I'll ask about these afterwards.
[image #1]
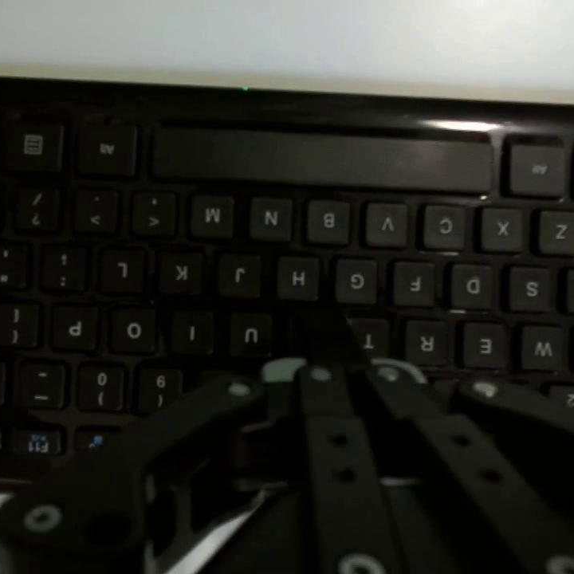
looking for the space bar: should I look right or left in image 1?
Left

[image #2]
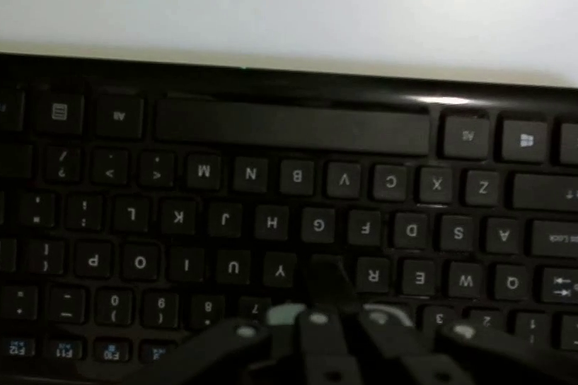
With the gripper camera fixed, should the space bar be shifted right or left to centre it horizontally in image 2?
Right

